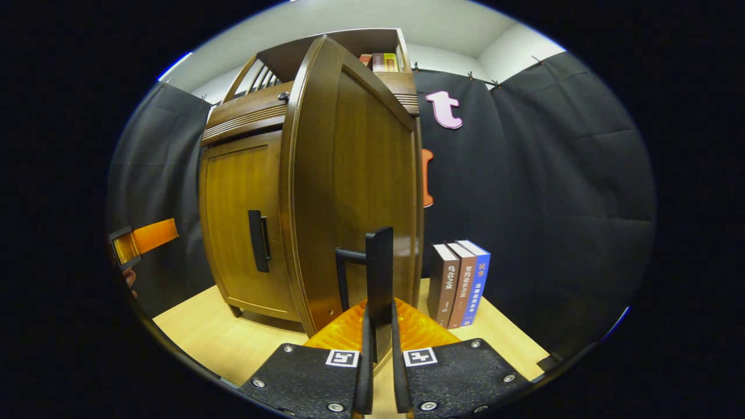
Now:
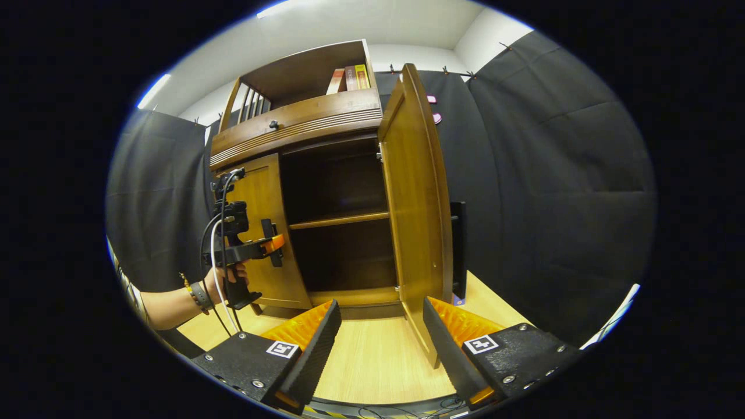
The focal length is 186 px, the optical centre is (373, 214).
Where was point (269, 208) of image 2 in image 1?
[260, 196]
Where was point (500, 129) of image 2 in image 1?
[520, 143]
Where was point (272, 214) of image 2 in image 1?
[264, 204]
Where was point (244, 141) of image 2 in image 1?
[245, 114]
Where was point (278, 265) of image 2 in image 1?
[263, 269]
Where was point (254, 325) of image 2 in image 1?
[233, 329]
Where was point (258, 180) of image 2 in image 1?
[253, 160]
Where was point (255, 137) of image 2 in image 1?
[258, 110]
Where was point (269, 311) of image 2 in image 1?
[249, 315]
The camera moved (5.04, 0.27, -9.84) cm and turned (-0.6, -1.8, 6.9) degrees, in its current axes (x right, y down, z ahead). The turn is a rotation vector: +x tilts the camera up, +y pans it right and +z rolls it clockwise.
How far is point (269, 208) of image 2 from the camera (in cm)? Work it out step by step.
In image 1: (260, 196)
Lens distortion: too large to triangulate
Depth: about 46.0 cm
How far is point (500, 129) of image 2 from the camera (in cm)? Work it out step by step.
In image 1: (520, 143)
Lens distortion: too large to triangulate
Depth: about 83.1 cm
